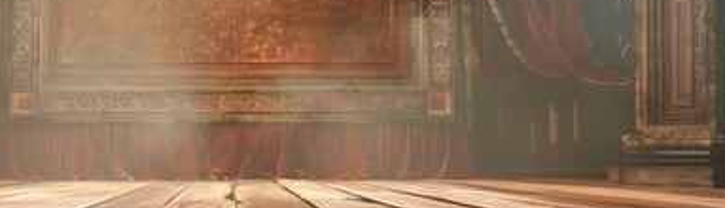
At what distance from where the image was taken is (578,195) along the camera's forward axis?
10.6 feet

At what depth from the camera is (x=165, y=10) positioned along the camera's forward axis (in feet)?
16.7

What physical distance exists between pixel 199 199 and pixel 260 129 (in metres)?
2.30

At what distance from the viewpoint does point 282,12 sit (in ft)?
17.0

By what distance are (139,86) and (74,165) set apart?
496 millimetres

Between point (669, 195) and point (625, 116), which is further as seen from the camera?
point (625, 116)

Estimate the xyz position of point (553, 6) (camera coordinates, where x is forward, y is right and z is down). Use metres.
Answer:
(5.16, 0.90, -0.46)

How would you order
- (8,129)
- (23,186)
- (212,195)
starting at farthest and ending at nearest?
(8,129), (23,186), (212,195)

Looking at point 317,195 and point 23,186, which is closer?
point 317,195

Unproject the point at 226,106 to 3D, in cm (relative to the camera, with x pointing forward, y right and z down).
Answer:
(506, -66, 1)

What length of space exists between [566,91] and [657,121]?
3.74ft

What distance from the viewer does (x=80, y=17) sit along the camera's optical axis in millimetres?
5044

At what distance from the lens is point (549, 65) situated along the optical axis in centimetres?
515

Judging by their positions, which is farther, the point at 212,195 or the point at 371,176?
the point at 371,176

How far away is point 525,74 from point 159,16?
1831 millimetres

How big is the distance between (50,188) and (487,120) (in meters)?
2.43

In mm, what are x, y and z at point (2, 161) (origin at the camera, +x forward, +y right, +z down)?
(4874, -1721, 277)

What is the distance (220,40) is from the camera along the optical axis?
202 inches

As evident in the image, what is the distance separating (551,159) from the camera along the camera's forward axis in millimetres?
5367

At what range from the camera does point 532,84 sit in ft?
17.5

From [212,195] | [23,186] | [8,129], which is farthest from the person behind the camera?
[8,129]

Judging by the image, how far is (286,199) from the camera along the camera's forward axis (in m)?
2.83

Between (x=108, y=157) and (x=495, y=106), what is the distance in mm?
1930
